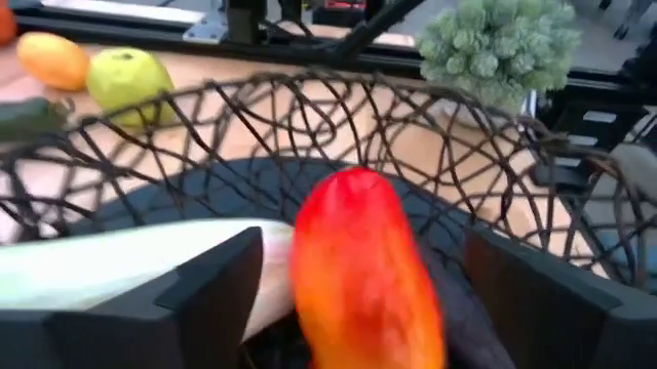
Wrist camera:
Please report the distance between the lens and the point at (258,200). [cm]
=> I'd estimate 23.4 cm.
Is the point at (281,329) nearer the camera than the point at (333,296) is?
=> nope
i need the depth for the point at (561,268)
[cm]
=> Close to 7.4 cm.
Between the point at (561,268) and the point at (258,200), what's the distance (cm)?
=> Around 19.0 cm.
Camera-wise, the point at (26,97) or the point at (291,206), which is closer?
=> the point at (291,206)
